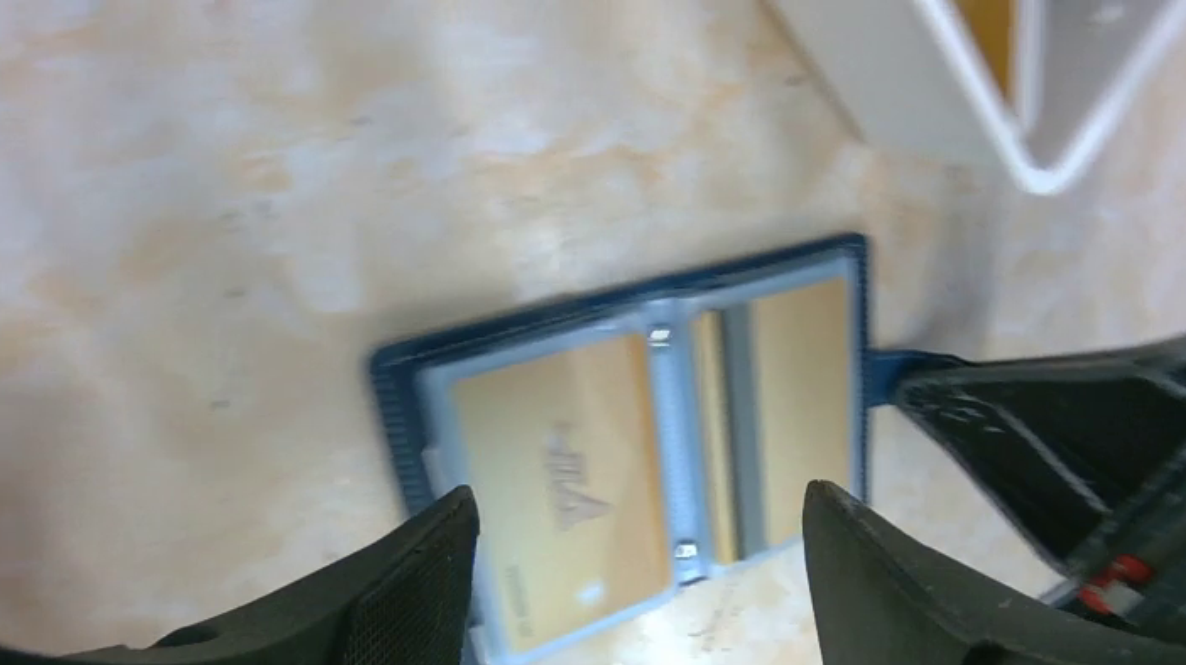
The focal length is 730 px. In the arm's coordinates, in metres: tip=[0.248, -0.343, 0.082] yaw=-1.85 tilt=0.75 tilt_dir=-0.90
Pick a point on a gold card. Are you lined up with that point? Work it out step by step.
Gold card: pixel (556, 412)
Spot straight below the gripper: (550, 430)
Error right in the picture: about 0.002 m
Error up in the picture: about 0.005 m
Picture right, in the arm's axes = (cos(yaw), sin(yaw)) = (cos(-1.85), sin(-1.85)) = (-0.276, -0.961)
Picture up, in the arm's axes = (-sin(yaw), cos(yaw)) = (0.961, -0.276)
Move = error right * picture right + error up * picture up = 0.002 * (-0.276, -0.961) + 0.005 * (0.961, -0.276) = (0.004, -0.003) m
Goal = tip + move = (0.248, -0.343) + (0.004, -0.003) = (0.252, -0.346) m
Distance to move = sqrt(0.004^2 + (-0.003)^2) = 0.005 m
Lined up (within 0.02 m)? 0.005 < 0.02, so yes
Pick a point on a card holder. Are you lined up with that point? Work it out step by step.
Card holder: pixel (641, 409)
Spot straight below the gripper: (550, 430)
Error right in the picture: about 0.027 m
Error up in the picture: about 0.003 m
Picture right, in the arm's axes = (cos(yaw), sin(yaw)) = (cos(-1.85), sin(-1.85)) = (-0.276, -0.961)
Picture up, in the arm's axes = (-sin(yaw), cos(yaw)) = (0.961, -0.276)
Move = error right * picture right + error up * picture up = 0.027 * (-0.276, -0.961) + 0.003 * (0.961, -0.276) = (-0.005, -0.027) m
Goal = tip + move = (0.248, -0.343) + (-0.005, -0.027) = (0.243, -0.370) m
Distance to move = sqrt((-0.005)^2 + (-0.027)^2) = 0.027 m
Lined up (within 0.02 m)? 0.027 >= 0.02, so no
